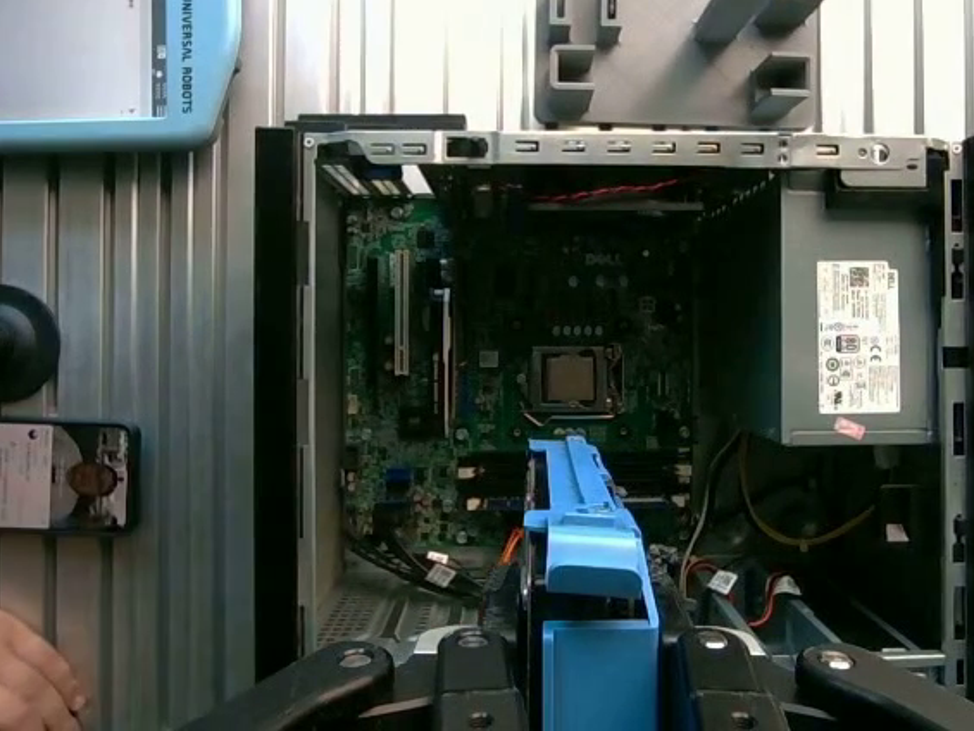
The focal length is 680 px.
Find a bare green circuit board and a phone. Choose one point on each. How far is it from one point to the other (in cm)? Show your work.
Bare green circuit board: pixel (500, 333), depth: about 48.0 cm
Phone: pixel (61, 476), depth: about 46.8 cm
Gap across the image: about 32.1 cm
Depth gap = 48.0 - 46.8 = 1.2 cm
Straight-line distance = sqrt(gap across the image^2 + depth gap^2) = sqrt(32.1^2 + 1.2^2) = 32.1 cm
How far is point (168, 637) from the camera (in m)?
0.483
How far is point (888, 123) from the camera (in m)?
0.506
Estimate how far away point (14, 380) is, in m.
0.474
